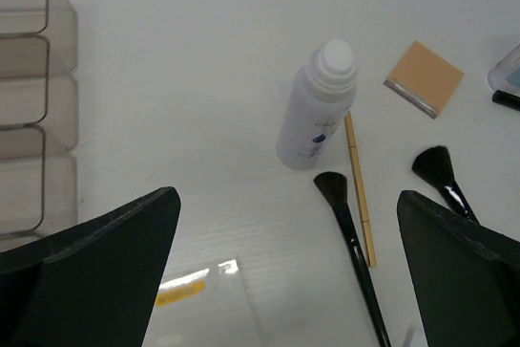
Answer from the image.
- Give the straight-line distance between the upright white bottle and the tool tip. No need to be exact.
- 4 inches.
